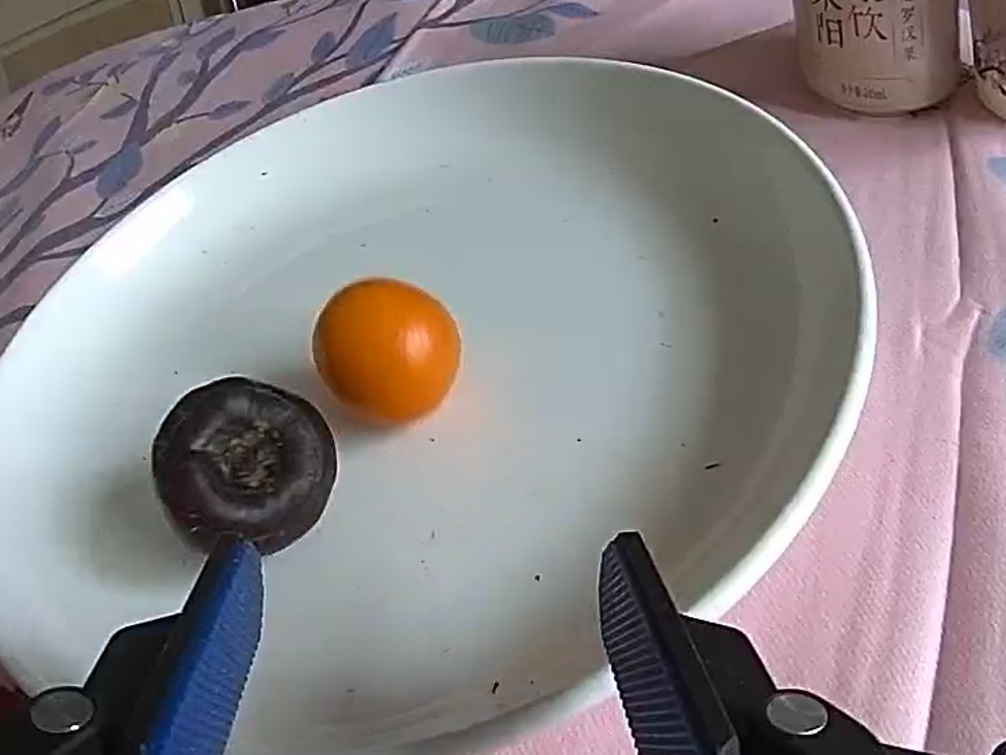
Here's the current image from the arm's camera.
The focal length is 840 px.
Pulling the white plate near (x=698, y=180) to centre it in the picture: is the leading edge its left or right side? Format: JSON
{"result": "left"}
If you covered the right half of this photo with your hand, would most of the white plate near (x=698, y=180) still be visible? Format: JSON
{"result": "no"}
